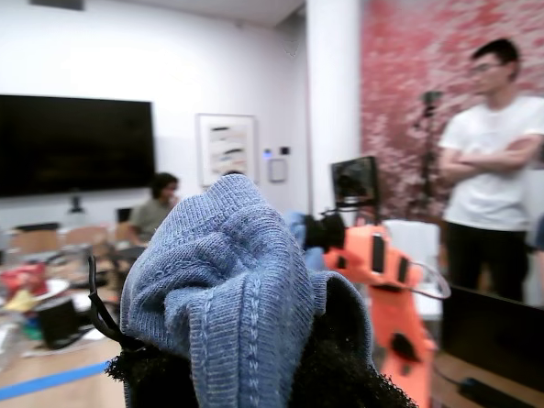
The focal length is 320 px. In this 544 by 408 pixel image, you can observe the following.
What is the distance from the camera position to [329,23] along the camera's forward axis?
2.007 m

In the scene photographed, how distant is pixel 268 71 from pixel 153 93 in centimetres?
142.8

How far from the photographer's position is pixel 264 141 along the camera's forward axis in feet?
13.431

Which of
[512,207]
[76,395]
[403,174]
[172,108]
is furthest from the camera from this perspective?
[172,108]

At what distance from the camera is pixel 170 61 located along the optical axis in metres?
3.401

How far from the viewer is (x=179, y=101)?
11.548 ft

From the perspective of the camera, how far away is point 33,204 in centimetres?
306.7

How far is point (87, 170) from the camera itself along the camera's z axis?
3.170m

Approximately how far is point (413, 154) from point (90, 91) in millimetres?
3033

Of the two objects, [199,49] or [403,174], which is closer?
[403,174]

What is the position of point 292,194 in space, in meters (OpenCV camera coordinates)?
(0.284, -0.130, 4.447)

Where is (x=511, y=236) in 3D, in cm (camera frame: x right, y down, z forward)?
(95.4, 12.8, 124.8)

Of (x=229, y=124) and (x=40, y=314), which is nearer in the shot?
(x=40, y=314)

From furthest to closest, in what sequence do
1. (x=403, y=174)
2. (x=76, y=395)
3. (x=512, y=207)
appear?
1. (x=403, y=174)
2. (x=512, y=207)
3. (x=76, y=395)

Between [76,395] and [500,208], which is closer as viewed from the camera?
[76,395]

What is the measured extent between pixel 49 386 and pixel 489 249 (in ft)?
5.112

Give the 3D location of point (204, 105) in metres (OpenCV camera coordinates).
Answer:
(-0.784, -1.136, 3.658)

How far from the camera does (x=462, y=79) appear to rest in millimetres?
2021

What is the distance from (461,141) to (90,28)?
3336mm

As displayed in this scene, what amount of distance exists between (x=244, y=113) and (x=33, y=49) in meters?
2.104

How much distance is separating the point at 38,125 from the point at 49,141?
164mm

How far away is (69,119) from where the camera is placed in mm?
3012
